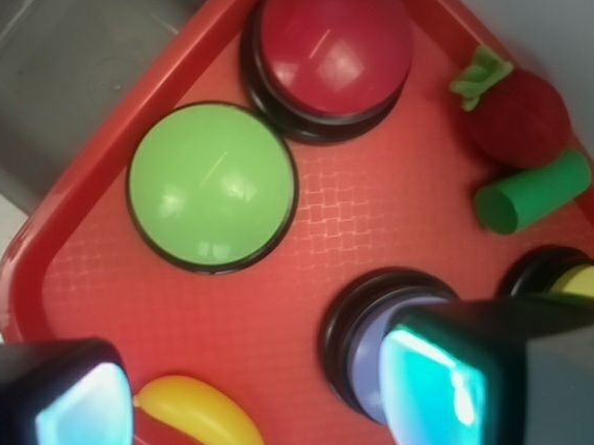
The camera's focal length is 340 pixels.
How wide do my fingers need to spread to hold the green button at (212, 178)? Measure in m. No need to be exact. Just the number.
0.07
